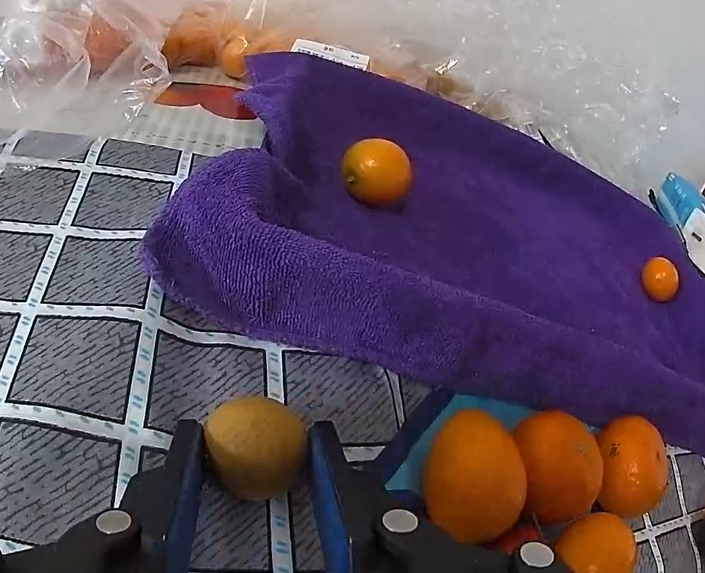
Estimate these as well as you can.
Estimate the distance from the camera to the spot at pixel (122, 238). I need it in cm. Number only. 15.4
Does the camera see the spot at pixel (379, 35) at a greater distance than the spot at pixel (598, 503)? yes
Depth of the spot at pixel (385, 185) from the viewer, in cm? Number only. 20.9
Is the separation between the spot at pixel (629, 400) and the camera under 10 centimetres? no
Estimate how far from the lens the spot at pixel (159, 240) is. I need it in cm. Number only. 14.6
how far apart the spot at pixel (598, 503) and the spot at pixel (555, 495)
I need it in cm. Number only. 4.2
Is the spot at pixel (555, 495) less than 30 centimetres away from where the picture was taken? yes
